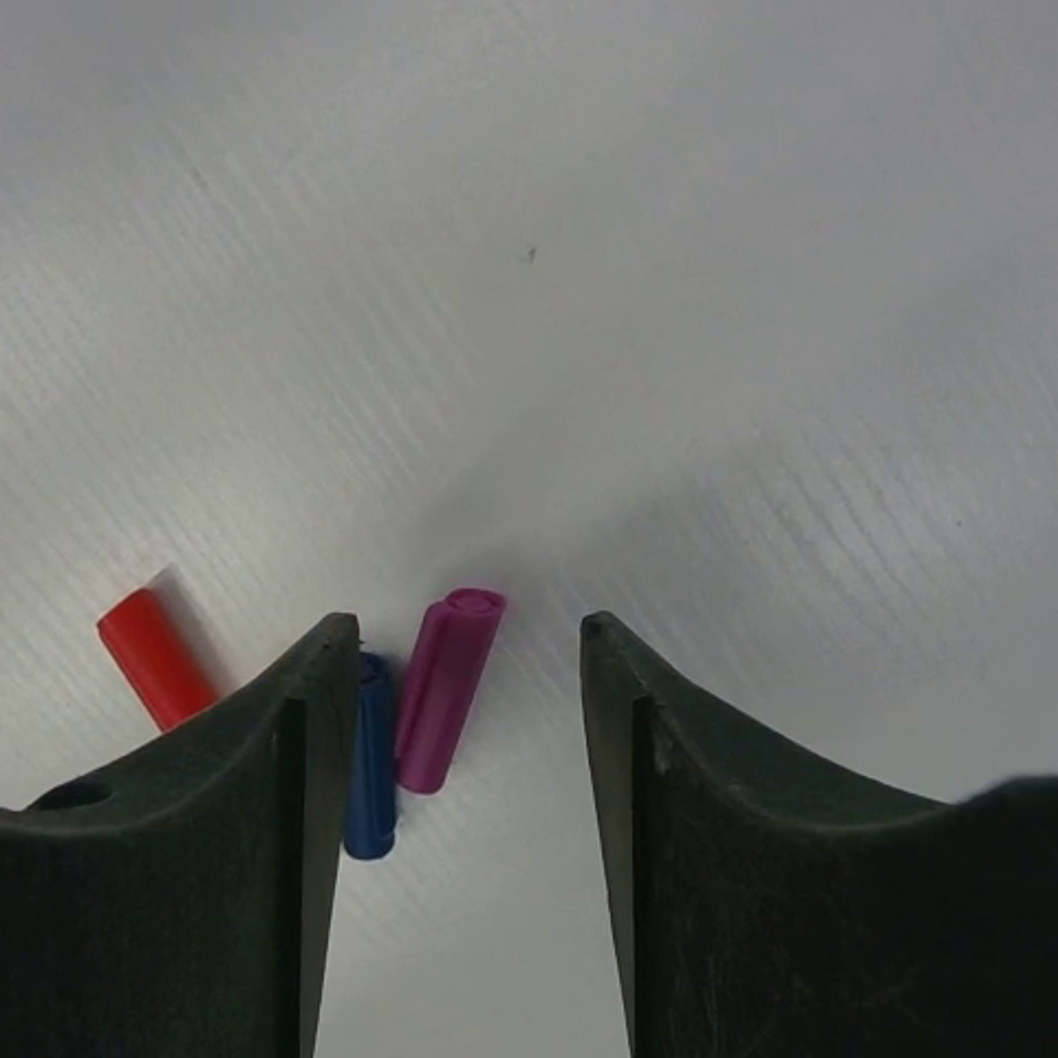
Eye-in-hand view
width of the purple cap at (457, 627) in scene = 1.4 centimetres
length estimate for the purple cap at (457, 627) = 4.2 centimetres
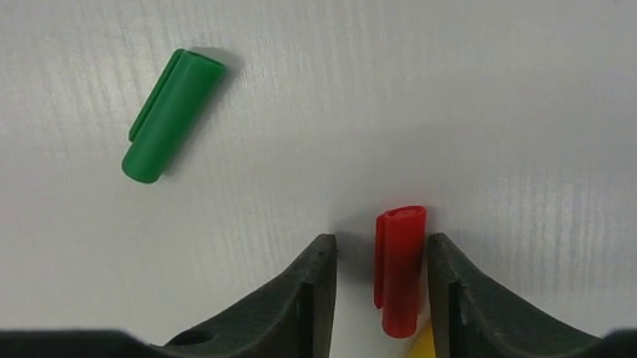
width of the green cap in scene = 1.5 centimetres
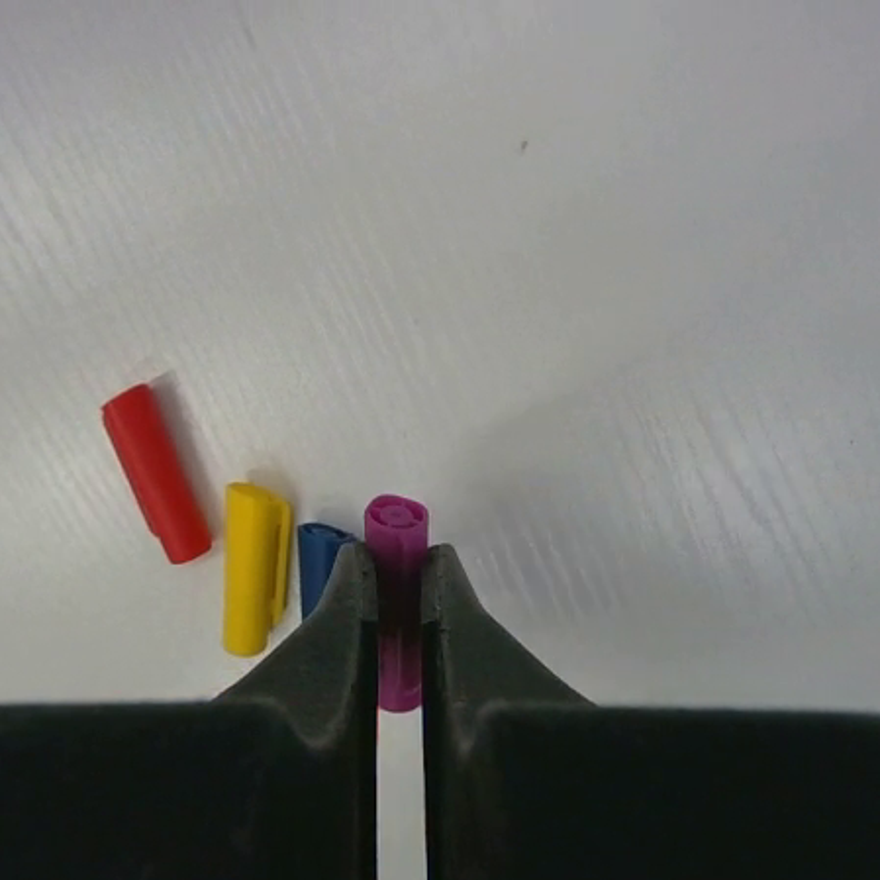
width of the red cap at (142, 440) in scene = 1.1 centimetres
